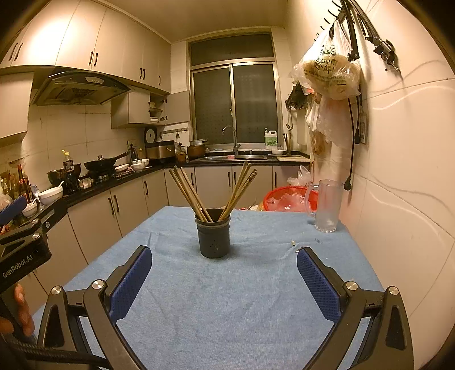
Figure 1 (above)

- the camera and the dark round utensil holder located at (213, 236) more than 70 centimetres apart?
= No
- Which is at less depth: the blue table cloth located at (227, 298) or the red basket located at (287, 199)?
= blue table cloth
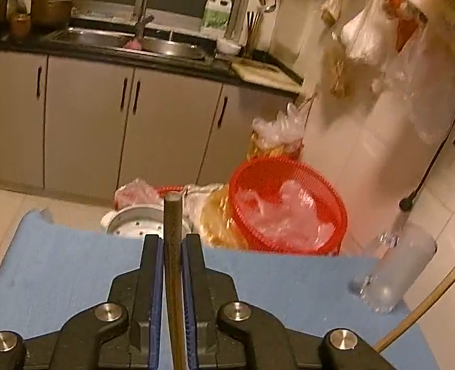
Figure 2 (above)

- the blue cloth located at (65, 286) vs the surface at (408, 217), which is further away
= surface at (408, 217)
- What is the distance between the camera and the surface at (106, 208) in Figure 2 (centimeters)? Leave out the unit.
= 164
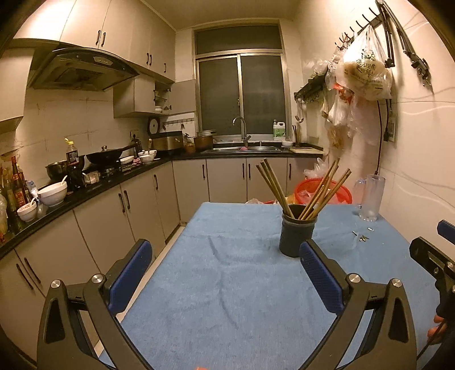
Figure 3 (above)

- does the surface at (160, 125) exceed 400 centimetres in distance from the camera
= No
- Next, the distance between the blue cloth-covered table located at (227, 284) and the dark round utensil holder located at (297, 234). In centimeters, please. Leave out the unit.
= 18
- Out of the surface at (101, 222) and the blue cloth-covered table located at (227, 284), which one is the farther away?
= surface at (101, 222)
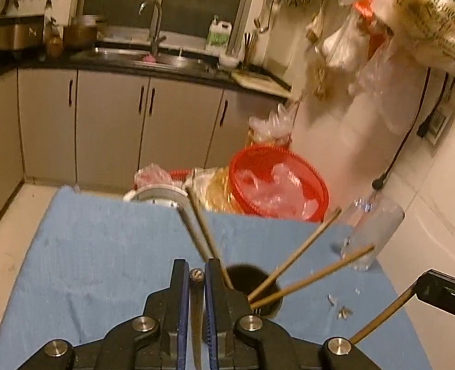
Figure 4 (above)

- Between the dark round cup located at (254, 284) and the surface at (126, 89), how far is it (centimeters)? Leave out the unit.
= 122
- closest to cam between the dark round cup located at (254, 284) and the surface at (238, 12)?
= dark round cup located at (254, 284)
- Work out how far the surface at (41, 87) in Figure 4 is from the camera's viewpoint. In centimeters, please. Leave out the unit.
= 116
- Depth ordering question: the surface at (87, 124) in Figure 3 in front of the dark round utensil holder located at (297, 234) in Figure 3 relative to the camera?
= No
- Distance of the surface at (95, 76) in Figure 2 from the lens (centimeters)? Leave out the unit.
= 126
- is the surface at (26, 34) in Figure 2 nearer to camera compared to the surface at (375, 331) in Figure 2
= No
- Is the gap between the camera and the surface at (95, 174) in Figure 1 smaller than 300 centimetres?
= Yes
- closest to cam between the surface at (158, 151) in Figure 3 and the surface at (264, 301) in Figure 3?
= surface at (264, 301) in Figure 3
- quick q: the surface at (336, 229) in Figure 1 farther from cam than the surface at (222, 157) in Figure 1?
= No
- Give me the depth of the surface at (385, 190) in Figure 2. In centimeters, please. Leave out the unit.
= 86
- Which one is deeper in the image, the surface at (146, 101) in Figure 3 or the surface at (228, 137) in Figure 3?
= surface at (228, 137) in Figure 3
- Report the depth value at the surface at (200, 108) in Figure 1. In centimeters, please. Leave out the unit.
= 207
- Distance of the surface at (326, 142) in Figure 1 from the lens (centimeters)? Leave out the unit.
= 84
